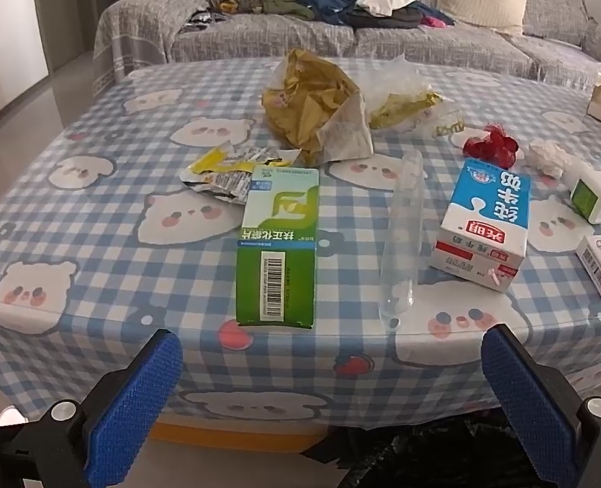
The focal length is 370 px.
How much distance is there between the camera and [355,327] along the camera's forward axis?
0.23 meters

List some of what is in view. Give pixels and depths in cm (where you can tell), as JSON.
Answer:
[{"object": "clear bag", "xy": [406, 100]}, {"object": "clear plastic tube", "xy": [403, 246]}, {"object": "gold foil bag", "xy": [308, 106], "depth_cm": 38.1}, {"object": "green carton", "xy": [278, 251], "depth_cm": 22.2}]

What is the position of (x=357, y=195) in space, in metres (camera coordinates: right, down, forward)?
(0.051, -0.044, 0.333)

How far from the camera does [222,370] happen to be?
246 mm

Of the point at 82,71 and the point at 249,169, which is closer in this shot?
the point at 249,169

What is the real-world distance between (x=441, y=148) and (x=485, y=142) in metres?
0.05

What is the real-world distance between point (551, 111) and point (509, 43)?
0.91 meters

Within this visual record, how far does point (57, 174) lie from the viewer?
382 millimetres

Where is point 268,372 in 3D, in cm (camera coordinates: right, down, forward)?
(-2.3, 8.7, 24.3)

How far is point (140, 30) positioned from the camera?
40.40 inches

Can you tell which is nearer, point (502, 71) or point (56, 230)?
point (56, 230)

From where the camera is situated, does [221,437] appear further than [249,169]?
Yes

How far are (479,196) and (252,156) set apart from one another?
205 mm

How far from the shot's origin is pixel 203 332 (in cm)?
23.2

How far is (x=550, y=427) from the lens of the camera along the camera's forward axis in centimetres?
6.1

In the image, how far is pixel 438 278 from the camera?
261 millimetres

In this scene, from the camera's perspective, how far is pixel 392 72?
38.9cm

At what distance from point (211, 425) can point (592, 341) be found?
1.447 feet
